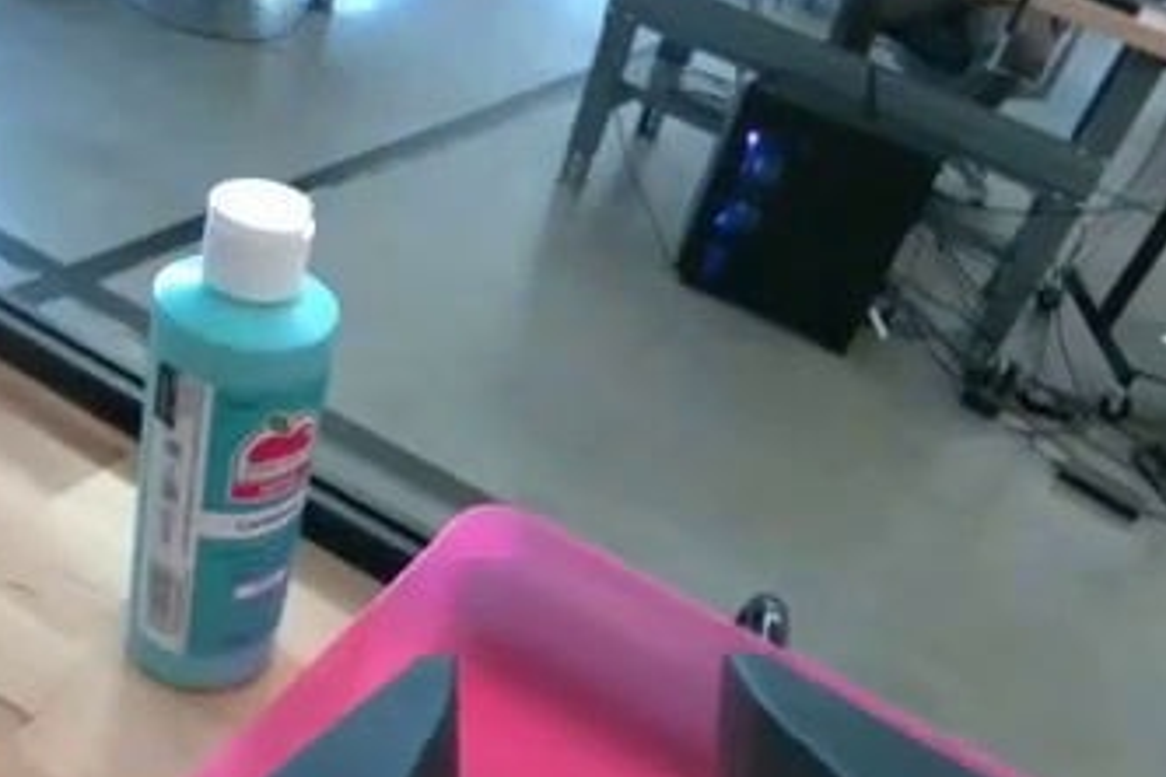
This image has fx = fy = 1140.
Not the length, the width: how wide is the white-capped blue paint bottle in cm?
About 4.8 cm, judging by the image.
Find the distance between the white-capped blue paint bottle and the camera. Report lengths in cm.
Looks like 29.6 cm.
